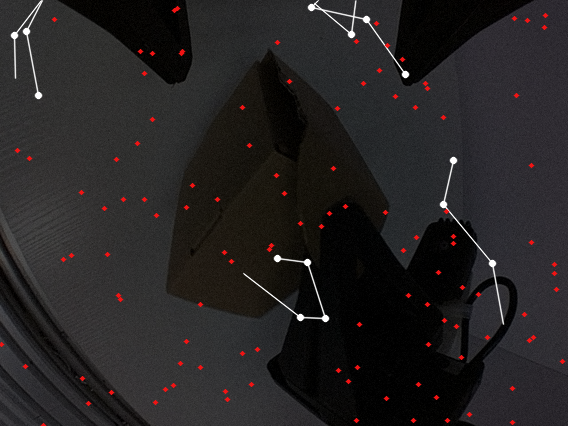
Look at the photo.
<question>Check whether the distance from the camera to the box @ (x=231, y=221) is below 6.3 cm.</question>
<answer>No.</answer>
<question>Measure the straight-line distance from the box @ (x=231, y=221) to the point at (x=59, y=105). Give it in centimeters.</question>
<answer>17.3</answer>
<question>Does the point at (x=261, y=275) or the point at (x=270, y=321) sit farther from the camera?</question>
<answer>point at (x=270, y=321)</answer>
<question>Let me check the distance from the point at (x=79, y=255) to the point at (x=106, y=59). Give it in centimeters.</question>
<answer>15.2</answer>
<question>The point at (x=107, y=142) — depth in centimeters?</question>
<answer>19.3</answer>
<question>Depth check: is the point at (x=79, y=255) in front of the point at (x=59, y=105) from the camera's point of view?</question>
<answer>No.</answer>
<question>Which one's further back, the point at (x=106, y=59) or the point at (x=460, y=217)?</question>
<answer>point at (x=460, y=217)</answer>
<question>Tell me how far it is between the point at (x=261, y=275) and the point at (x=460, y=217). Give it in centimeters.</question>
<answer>63.0</answer>
